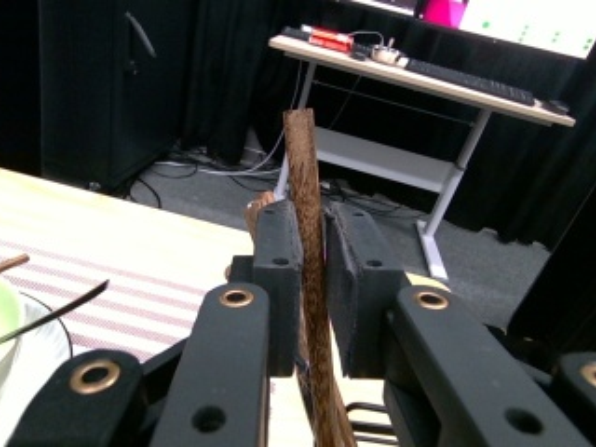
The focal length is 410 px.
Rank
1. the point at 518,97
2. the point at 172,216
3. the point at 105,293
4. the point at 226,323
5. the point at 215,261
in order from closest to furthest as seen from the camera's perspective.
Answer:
the point at 226,323
the point at 105,293
the point at 215,261
the point at 172,216
the point at 518,97

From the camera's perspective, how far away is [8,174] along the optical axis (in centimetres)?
50.2

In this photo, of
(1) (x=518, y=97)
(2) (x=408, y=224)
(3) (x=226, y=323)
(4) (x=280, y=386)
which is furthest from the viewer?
(2) (x=408, y=224)

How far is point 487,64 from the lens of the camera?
5.799 feet

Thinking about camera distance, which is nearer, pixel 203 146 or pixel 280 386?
pixel 280 386

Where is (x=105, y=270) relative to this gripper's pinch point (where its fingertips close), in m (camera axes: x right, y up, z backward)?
(-0.198, -0.042, -0.287)

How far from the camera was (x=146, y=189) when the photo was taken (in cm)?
177.8

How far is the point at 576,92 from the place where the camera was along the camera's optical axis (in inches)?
71.28

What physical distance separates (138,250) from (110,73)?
1.15 m

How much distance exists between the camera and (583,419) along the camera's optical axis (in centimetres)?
5.4

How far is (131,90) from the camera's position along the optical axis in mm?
1475

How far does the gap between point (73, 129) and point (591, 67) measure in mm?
2108

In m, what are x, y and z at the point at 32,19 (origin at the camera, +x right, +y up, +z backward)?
(-0.763, 0.587, -1.114)

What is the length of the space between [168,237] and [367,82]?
5.239ft

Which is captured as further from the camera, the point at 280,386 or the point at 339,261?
the point at 280,386

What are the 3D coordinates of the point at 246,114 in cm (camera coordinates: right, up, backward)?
(-25.9, 54.7, -202.4)

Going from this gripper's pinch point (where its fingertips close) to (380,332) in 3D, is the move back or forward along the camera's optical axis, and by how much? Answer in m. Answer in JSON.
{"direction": "back", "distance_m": 0.033}

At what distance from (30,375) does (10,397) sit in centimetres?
1.9

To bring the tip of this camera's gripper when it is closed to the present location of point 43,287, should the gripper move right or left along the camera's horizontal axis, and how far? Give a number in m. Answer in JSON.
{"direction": "left", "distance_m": 0.239}

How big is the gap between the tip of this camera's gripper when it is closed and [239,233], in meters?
0.41

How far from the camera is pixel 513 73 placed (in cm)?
177.7

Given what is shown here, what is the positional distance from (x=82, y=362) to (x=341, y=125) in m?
2.00

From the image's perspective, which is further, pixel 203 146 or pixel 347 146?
pixel 203 146

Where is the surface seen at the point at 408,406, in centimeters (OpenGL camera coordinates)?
(1.9, -3.2, -7.1)

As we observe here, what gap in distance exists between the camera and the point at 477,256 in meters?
1.98

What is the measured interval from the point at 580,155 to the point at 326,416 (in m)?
2.25

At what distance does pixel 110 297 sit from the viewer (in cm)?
37.2
